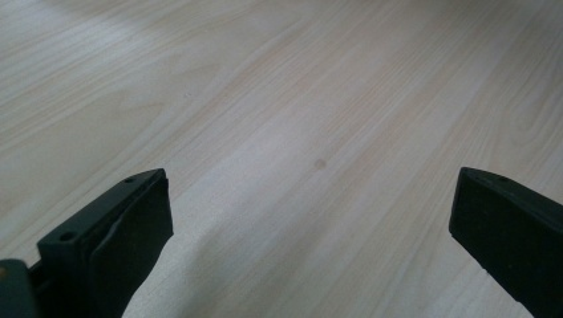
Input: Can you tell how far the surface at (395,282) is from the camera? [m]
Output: 0.13 m
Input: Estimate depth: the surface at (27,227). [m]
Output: 0.13 m
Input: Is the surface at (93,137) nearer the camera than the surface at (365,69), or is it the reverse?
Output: the surface at (93,137)
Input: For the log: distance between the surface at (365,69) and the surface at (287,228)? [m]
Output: 0.11 m
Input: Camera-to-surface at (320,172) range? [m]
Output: 0.15 m
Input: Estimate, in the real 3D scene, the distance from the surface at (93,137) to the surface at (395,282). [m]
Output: 0.17 m
